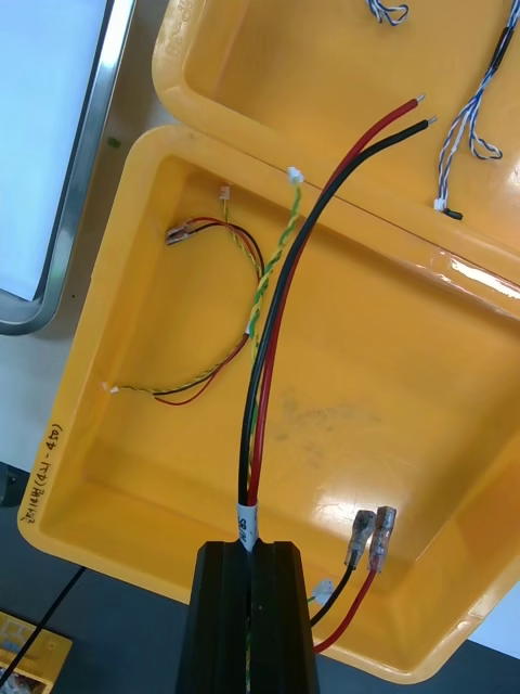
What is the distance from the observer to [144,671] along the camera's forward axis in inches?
60.39

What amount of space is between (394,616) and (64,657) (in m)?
1.534

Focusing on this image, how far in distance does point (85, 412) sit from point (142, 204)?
0.149m

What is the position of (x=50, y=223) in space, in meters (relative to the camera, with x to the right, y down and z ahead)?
(-0.139, -0.085, 0.294)

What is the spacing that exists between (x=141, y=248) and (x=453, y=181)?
20.1 cm

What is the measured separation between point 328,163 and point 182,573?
1.011 feet

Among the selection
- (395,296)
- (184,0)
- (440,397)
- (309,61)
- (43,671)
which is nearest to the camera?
(184,0)

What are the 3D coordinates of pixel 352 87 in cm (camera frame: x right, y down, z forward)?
(6.2, -15.7, 25.6)

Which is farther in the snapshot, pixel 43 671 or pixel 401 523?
pixel 43 671

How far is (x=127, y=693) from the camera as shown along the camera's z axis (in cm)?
158.0

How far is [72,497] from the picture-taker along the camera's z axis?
0.345 metres

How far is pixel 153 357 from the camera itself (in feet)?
1.067

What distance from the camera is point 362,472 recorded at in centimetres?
35.0

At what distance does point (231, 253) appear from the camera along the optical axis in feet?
0.966

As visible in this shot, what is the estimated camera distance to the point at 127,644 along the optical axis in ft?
4.870

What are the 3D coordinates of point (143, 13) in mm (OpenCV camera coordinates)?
(-64, -197, 250)

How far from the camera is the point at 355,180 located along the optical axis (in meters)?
0.216

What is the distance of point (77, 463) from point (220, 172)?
0.250m

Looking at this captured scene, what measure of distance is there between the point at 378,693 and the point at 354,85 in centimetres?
186.6

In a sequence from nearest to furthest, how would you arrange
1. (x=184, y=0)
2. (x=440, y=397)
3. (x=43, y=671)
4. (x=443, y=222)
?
1. (x=184, y=0)
2. (x=443, y=222)
3. (x=440, y=397)
4. (x=43, y=671)

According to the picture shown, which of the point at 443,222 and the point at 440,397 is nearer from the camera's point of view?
the point at 443,222

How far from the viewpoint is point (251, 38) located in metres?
0.250

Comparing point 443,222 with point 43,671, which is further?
point 43,671
